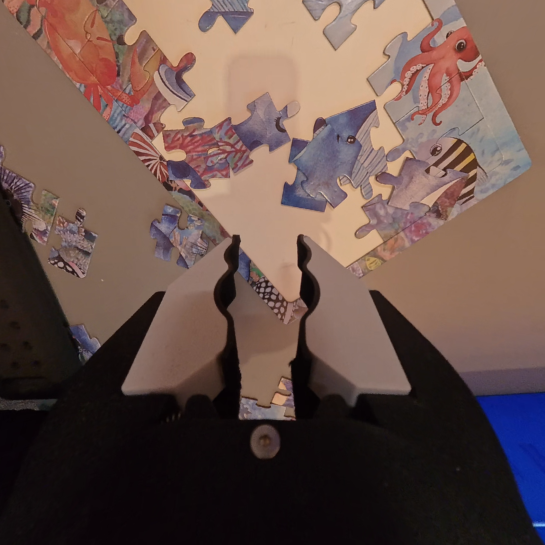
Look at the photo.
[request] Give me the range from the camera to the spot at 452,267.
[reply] About 211 millimeters from the camera.
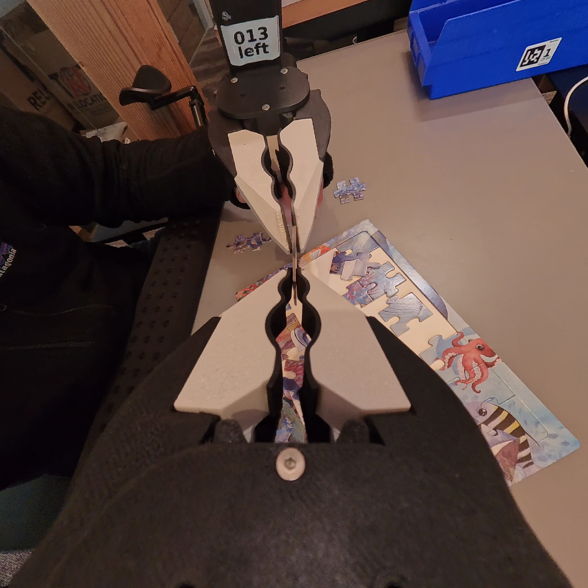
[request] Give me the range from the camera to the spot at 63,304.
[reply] About 289 millimeters from the camera.
